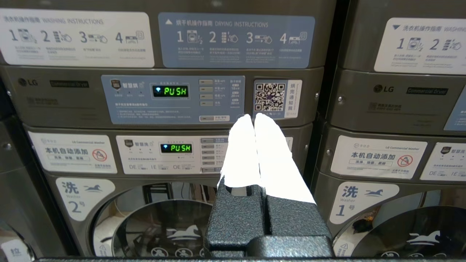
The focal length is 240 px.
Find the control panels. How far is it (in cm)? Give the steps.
Pixel: (174, 96)
Endpoints: (106, 99), (243, 100)
Size in the image = √((243 − 106)² + (100 − 99)²) = 137 px
Physical size ≈ 28.0 cm
Depth = focal length × physical size / size in the image = 240 × 28.0 / 137 = 49.1 cm
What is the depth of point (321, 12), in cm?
43.7
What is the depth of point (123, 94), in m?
0.474
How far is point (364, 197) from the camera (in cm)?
61.6
